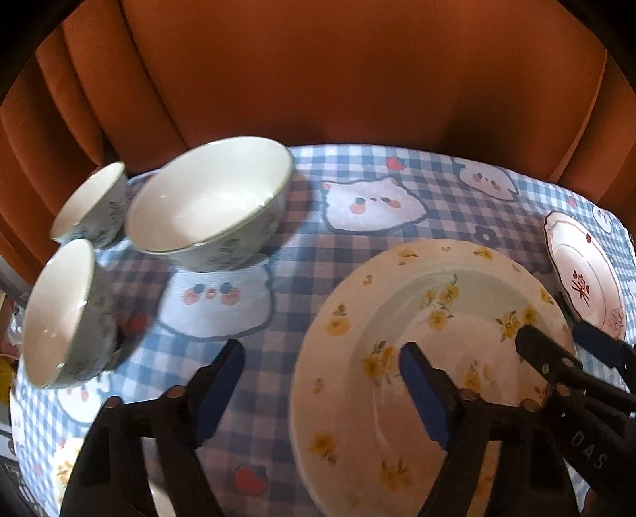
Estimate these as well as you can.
**Question:** depth from camera for the surface at (159, 135)
Give it in centimeters. Digits only.
**Answer:** 24.1

**Question:** What's nearer the camera in this picture, the surface at (182, 378) or the surface at (315, 84)?
**Answer:** surface at (182, 378)

**Question:** Which one's further back, the surface at (224, 101) or the surface at (276, 133)?
**Answer:** surface at (276, 133)

**Question:** Which is the far one, the surface at (256, 304) or the surface at (396, 93)?
**Answer:** surface at (396, 93)

**Question:** Q: distance between the surface at (224, 101) and the surface at (276, 133), in centimeters? Digits only.
**Answer:** 8.3

